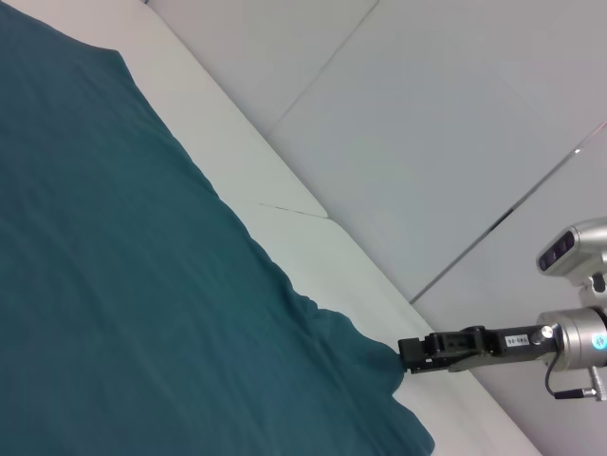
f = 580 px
Along the depth axis, the spot at pixel [512, 243] lies beyond the spot at pixel [122, 337] by 0.427 meters.
Ranking the spot at pixel [122, 389] and the spot at pixel [115, 72] by depth, the farther comes out as the spot at pixel [115, 72].
The camera sees the spot at pixel [203, 392] at a depth of 0.366 meters.
The range from the camera to the spot at pixel [494, 92] is 0.772 meters.
The Euclidean distance from the spot at pixel [122, 389] to the spot at pixel [170, 296] measures 0.107 meters.
The z-distance from the camera to the spot at pixel [170, 296] is 0.419 meters.
The 3D distance between the spot at pixel [494, 92] and the spot at pixel [115, 72] comes to 0.482 meters.
